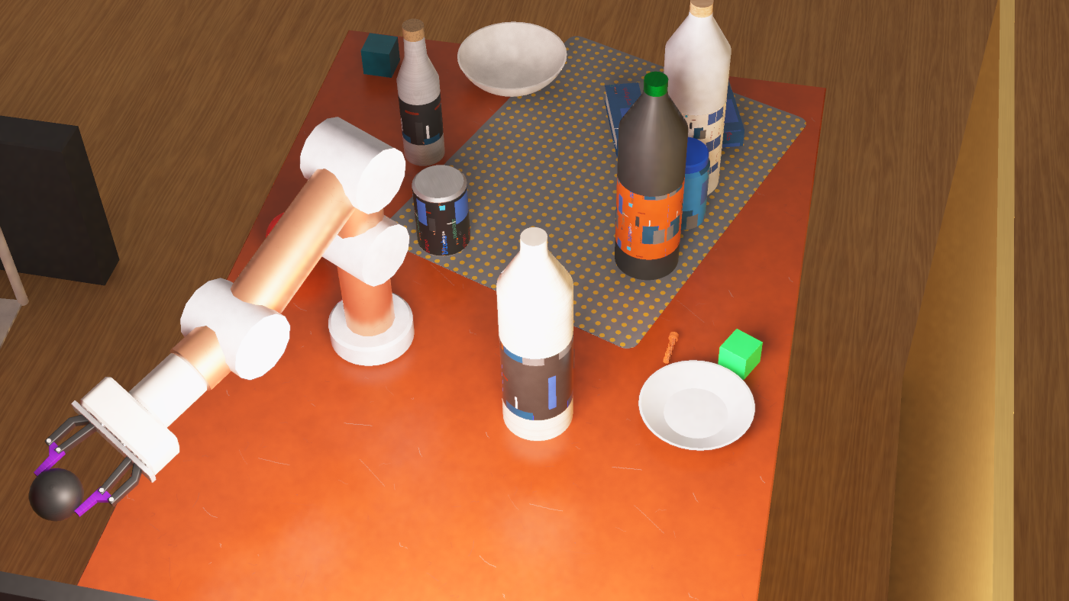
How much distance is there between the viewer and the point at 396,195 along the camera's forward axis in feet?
7.136

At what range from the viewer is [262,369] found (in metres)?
1.727

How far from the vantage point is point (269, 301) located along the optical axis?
1.711 m

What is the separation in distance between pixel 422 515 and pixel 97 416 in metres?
0.396

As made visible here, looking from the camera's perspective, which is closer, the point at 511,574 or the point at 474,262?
the point at 511,574

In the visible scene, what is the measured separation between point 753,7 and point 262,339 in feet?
7.097

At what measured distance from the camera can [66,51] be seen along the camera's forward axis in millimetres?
3488

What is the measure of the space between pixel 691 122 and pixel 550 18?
1.556m

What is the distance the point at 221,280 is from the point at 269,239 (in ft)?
0.238

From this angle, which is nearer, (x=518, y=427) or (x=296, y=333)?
(x=518, y=427)

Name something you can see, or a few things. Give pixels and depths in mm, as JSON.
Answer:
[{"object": "bowl", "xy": [511, 58], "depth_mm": 2378}, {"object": "bottle", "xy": [536, 340], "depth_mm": 1731}]

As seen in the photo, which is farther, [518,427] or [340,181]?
[518,427]

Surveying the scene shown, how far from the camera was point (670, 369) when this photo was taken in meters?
1.918

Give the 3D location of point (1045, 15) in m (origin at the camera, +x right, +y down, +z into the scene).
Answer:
(1.190, -0.664, 3.520)

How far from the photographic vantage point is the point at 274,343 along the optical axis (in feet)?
5.649

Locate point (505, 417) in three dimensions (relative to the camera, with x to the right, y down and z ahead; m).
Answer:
(-0.035, 0.145, 1.874)

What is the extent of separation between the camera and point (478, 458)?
1851 mm

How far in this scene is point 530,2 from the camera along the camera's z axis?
3588mm
